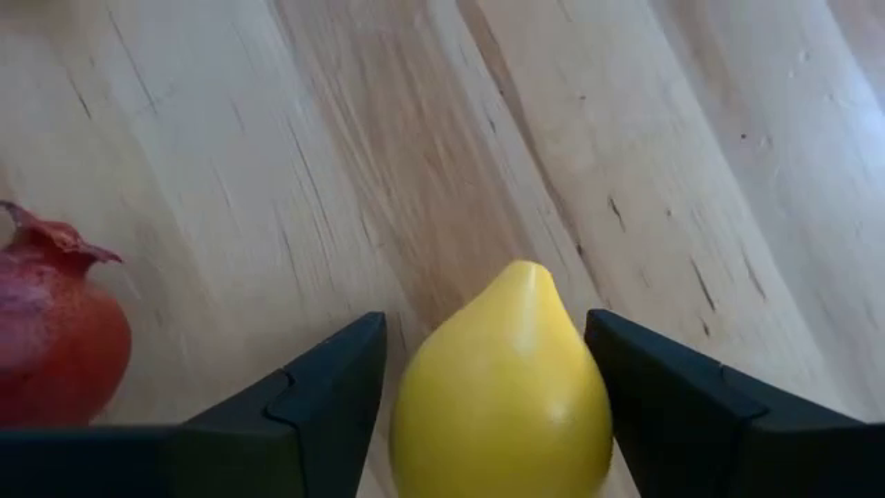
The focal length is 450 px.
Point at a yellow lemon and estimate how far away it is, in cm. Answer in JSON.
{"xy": [502, 428], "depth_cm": 7.9}
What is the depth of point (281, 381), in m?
0.069
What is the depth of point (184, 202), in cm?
11.1
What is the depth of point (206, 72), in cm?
11.3
